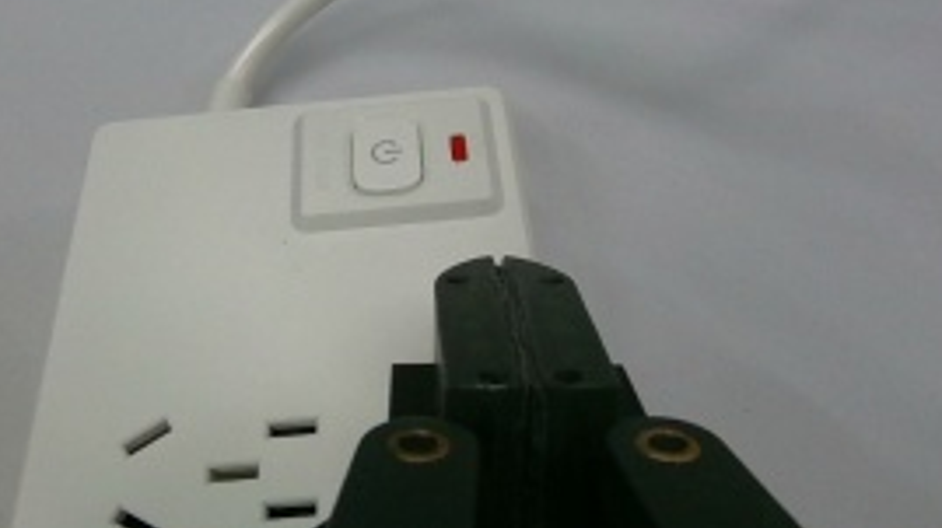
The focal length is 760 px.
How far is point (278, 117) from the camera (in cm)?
15.3
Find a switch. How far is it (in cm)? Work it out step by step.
Position in the image: (386, 138)
Edge pixels: (351, 157), (421, 157)
Size in pixels = 421 - 351 = 70 px
Physical size ≈ 1.3 cm
Distance from the camera = focal length × physical size / size in pixels = 760 × 1.3 / 70 = 14.1 cm
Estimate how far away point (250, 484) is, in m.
0.114
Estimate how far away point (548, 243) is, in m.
0.162
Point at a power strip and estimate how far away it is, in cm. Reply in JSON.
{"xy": [278, 218], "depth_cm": 14.0}
